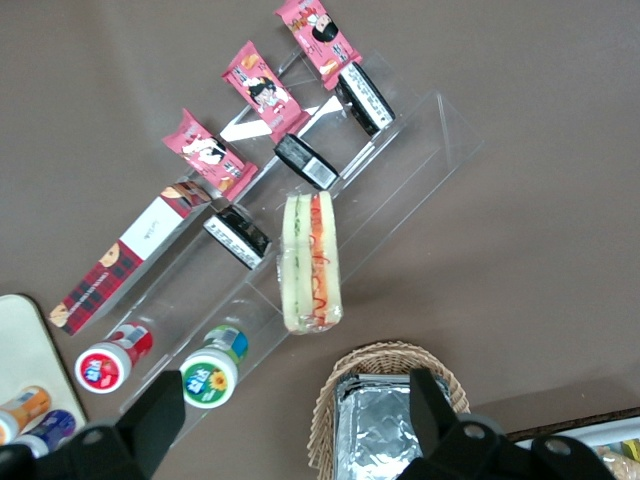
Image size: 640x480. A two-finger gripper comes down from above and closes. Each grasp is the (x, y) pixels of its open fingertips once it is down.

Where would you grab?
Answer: [[221, 258], [260, 212]]

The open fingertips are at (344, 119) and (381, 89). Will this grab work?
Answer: Yes

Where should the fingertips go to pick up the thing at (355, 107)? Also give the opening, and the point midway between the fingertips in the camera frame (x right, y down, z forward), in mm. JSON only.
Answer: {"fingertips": [[343, 120], [382, 87]], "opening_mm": 56, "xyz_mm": [43, -153, 432]}

